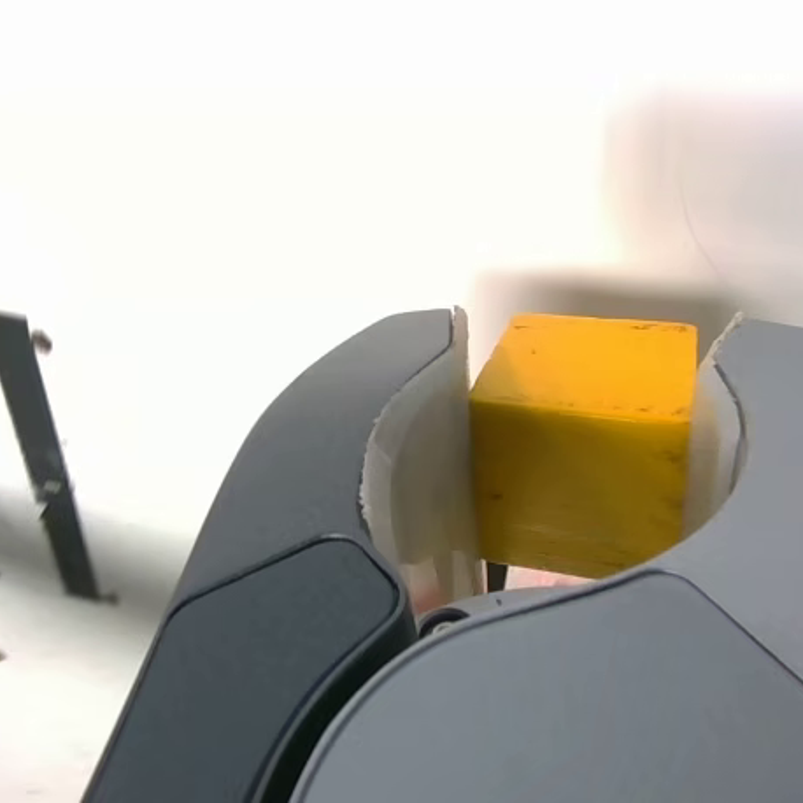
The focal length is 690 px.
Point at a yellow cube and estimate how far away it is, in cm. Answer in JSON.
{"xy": [547, 477], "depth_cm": 12.3}
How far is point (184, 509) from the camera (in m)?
0.283
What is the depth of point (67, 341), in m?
0.253
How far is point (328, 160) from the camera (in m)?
0.202
